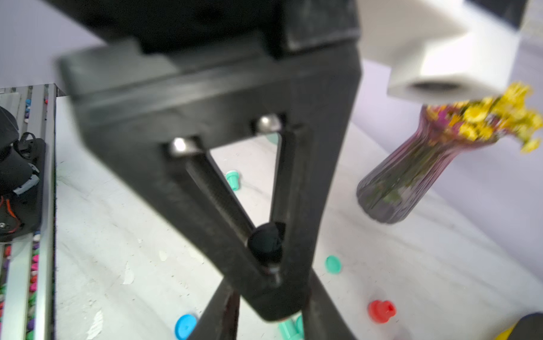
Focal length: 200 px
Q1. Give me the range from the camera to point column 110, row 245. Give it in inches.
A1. Approx. 12.1 in

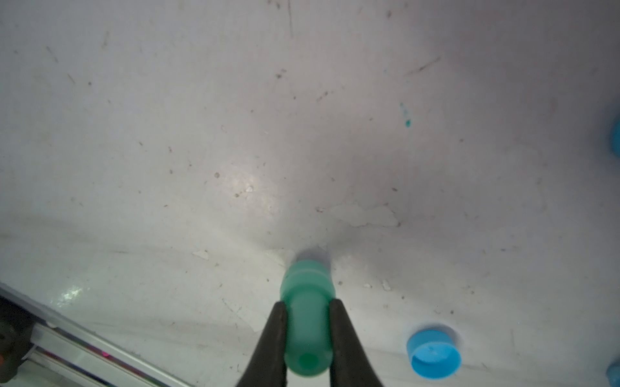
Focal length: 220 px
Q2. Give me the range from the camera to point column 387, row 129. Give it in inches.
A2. Approx. 3.7 in

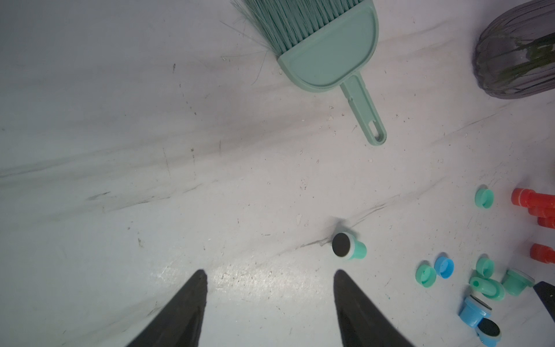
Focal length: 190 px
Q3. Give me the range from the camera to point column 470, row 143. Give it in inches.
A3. Approx. 10.7 in

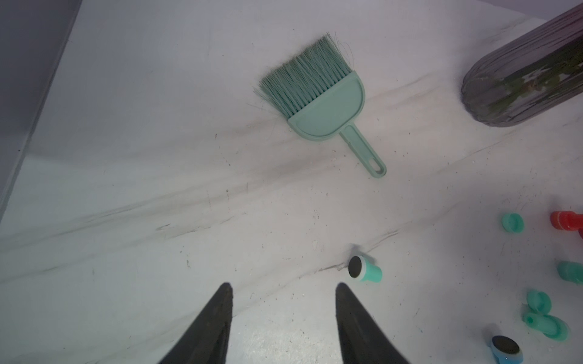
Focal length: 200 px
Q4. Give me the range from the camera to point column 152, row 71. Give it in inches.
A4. Approx. 10.4 in

